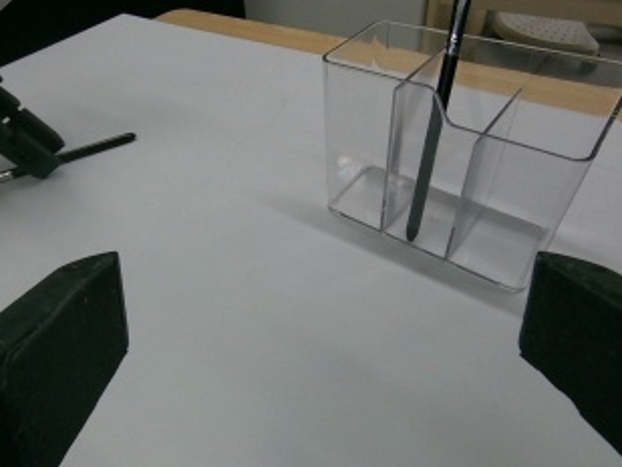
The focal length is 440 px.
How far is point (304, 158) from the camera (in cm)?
33.3
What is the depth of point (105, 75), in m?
0.474
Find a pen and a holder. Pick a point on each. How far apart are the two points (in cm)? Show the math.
Pen: pixel (427, 145), depth ≈ 20.7 cm
Holder: pixel (536, 99), depth ≈ 22.1 cm
Gap in the image plane ≈ 6.6 cm
Depth gap = 22.1 − 20.7 = 1.4 cm
Distance = √(gap in the image plane² + depth gap²) = √(6.6² + 1.4²) = 6.7 cm
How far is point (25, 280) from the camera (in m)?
0.269
